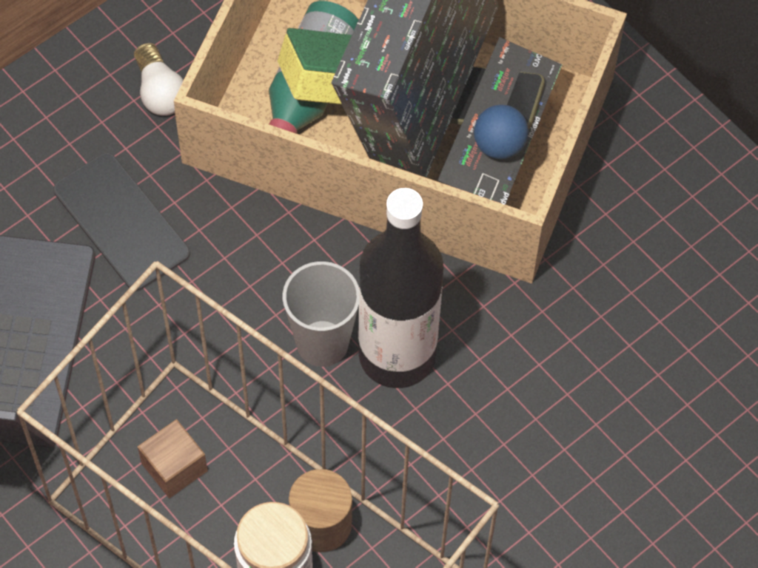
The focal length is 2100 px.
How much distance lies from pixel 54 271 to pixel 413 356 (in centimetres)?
37.7

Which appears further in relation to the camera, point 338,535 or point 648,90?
point 648,90

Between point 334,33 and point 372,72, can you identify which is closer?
point 372,72

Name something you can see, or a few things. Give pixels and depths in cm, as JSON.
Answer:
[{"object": "bulb", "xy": [157, 80], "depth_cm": 214.0}, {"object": "jar", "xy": [273, 538], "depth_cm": 185.9}]

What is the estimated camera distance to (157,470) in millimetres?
1950

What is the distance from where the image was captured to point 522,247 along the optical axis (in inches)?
80.17

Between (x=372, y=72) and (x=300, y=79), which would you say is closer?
(x=372, y=72)

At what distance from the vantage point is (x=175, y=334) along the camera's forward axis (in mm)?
2063

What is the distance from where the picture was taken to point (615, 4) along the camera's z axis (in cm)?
281.1

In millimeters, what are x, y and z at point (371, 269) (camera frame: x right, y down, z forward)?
(-7, -13, 1869)

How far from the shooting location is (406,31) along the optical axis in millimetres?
1927

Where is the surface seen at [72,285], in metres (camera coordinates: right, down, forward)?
(-0.302, 0.001, 2.073)

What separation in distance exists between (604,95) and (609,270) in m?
0.20

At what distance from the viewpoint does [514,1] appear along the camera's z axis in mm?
2136

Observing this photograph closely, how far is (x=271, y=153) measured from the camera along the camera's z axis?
6.767 feet

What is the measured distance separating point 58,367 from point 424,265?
0.33m

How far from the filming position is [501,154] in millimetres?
2048

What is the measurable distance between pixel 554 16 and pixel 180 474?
1.984ft
